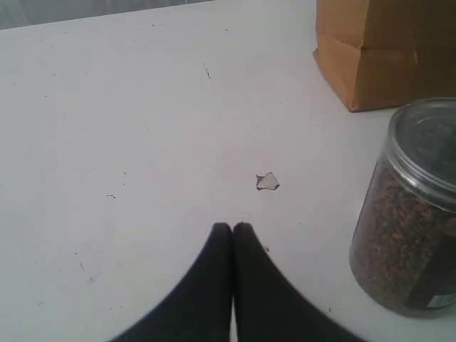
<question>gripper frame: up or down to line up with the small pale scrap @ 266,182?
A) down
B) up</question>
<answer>A</answer>
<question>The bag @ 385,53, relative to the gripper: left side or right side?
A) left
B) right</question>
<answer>B</answer>
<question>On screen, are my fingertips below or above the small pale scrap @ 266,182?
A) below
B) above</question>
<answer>A</answer>
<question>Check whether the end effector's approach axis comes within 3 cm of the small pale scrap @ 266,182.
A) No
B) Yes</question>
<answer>A</answer>
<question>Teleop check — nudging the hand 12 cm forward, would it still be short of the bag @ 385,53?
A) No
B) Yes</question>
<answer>B</answer>
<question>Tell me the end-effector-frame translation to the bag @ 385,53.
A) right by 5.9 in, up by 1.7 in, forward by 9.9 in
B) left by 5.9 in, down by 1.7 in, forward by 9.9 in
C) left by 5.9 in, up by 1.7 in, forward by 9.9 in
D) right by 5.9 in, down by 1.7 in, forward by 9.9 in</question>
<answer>A</answer>
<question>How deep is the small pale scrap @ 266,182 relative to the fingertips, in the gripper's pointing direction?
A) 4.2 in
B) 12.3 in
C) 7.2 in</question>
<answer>C</answer>
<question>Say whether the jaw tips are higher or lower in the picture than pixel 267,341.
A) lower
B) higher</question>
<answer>B</answer>
